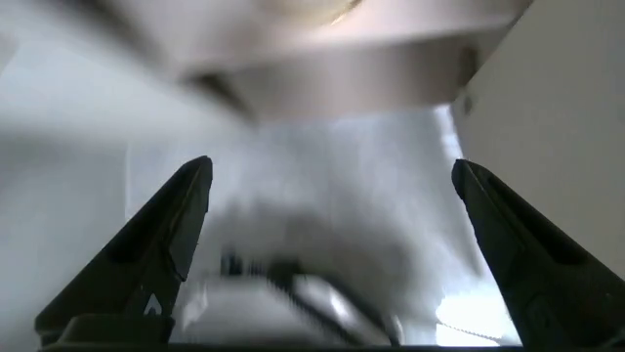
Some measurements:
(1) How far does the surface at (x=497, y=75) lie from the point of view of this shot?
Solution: It's 36.7 cm away.
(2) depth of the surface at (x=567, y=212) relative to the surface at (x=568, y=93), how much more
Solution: Around 3.8 cm deeper.
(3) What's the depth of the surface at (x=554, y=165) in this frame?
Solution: About 29.0 cm from the camera.
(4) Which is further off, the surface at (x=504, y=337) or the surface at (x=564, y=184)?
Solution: The surface at (x=504, y=337) is the farther one.
